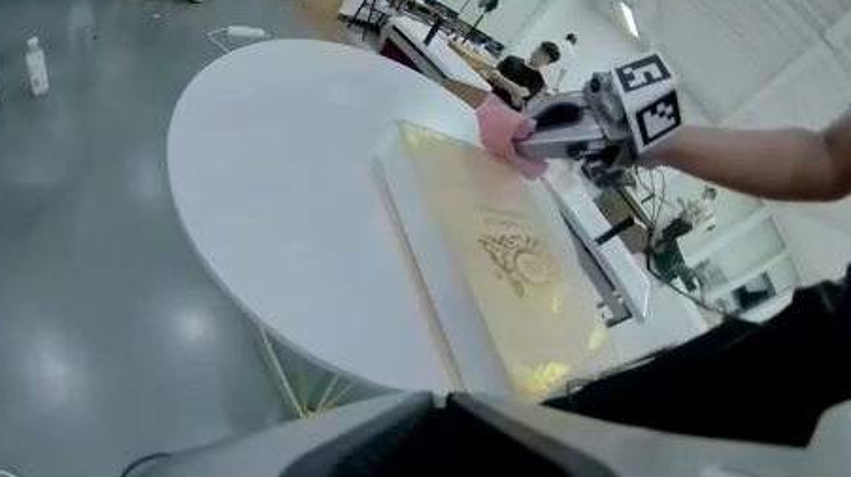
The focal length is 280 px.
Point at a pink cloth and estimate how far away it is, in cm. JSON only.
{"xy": [500, 127], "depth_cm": 28.2}
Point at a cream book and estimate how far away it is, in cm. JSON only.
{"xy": [510, 304], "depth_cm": 19.1}
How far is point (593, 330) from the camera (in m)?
0.234
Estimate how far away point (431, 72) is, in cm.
135.4
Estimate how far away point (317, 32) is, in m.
2.268
